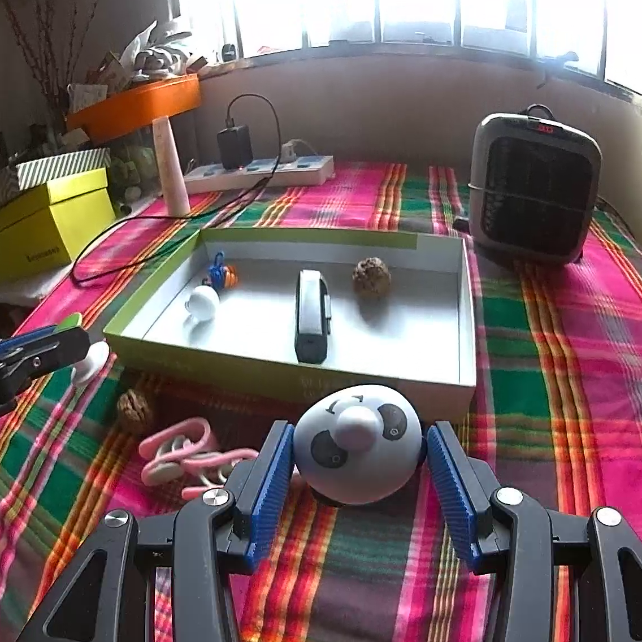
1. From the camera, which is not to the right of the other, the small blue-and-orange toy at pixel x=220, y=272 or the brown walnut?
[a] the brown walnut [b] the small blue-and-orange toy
b
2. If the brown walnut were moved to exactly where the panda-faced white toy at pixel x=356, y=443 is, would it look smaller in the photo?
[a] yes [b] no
b
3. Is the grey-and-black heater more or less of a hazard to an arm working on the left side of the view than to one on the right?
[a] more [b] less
b
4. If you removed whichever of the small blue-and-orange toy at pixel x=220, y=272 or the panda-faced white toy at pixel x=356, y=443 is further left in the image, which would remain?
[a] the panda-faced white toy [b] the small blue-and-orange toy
a
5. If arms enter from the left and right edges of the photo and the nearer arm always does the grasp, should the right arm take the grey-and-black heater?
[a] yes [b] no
a
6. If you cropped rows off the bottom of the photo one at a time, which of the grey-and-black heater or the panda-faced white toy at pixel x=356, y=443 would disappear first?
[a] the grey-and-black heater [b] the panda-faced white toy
b
